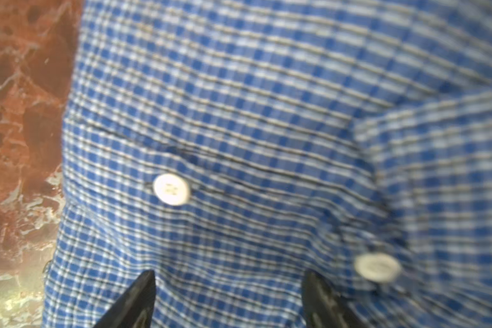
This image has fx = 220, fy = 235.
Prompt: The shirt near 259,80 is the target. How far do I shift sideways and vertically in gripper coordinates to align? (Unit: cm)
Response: The in-plane displacement from the gripper axis to the shirt near 259,80 amounts to 1.0 cm to the right and 7.7 cm up.

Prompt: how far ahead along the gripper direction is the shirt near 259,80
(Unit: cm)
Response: Measured along the approach axis, the fingertips are short of the shirt near 259,80 by 1.1 cm.

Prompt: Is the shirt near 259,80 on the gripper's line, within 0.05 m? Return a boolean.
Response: False

